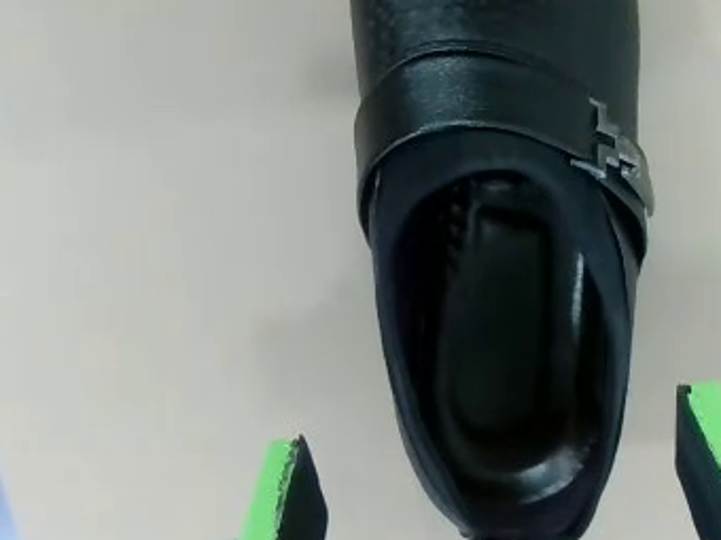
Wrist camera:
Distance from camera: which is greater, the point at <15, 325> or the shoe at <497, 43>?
The point at <15, 325> is further.
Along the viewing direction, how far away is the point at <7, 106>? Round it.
That's 0.29 meters.
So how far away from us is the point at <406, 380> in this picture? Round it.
Roughly 0.21 meters from the viewpoint.
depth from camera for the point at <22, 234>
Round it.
Looks like 0.30 meters.
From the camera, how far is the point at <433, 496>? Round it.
Depth: 0.22 meters.
